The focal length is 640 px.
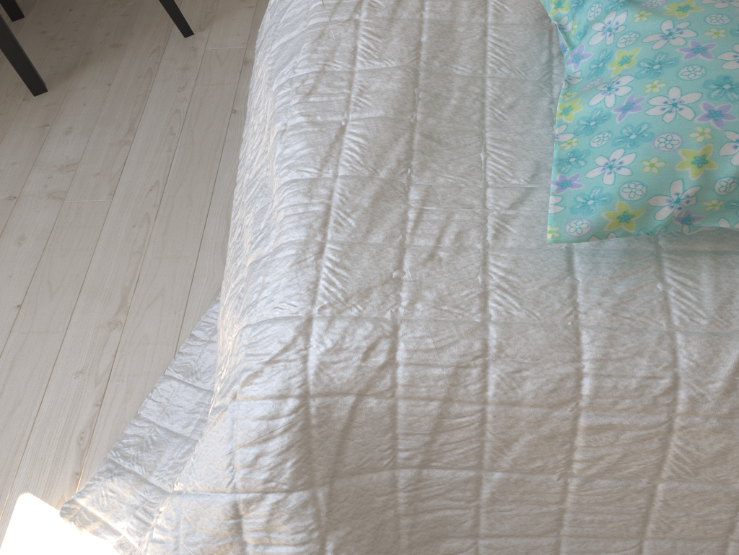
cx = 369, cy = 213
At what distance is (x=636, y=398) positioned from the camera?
1.82 ft

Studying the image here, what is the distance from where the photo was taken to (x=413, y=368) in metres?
0.58

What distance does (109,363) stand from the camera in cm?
115

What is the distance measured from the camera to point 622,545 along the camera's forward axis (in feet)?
2.07

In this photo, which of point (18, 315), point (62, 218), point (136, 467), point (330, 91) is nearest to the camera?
point (330, 91)

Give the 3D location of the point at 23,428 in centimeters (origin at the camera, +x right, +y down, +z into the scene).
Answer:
(-60, 37, 110)

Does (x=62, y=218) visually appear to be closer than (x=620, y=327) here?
No

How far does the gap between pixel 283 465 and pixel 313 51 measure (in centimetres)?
49

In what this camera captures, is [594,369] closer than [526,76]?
Yes

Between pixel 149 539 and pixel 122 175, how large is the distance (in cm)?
92

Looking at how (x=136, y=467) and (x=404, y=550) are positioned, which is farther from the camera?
(x=136, y=467)

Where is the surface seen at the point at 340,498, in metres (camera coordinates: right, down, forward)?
(-0.03, 0.26, 0.59)

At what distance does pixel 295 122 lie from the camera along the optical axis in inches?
29.7

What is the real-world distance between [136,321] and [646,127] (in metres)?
0.98

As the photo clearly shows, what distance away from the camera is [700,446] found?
0.56 metres

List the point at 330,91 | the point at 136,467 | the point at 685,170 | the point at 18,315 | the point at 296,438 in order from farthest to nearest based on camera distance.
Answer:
1. the point at 18,315
2. the point at 136,467
3. the point at 330,91
4. the point at 296,438
5. the point at 685,170

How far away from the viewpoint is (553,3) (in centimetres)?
73

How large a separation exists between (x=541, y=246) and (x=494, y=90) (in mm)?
223

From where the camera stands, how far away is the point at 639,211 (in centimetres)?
55

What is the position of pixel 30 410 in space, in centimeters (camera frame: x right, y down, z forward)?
(-59, 34, 112)

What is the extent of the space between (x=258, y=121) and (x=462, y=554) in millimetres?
597

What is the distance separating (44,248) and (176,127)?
0.40 meters

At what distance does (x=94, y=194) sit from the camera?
4.61ft
